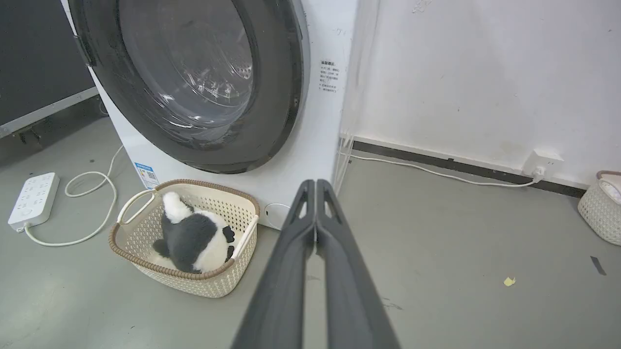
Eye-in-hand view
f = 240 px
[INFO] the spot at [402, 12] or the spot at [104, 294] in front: The spot at [104, 294]
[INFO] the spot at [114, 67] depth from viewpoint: 48.2 cm
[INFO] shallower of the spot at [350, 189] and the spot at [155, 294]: The spot at [155, 294]
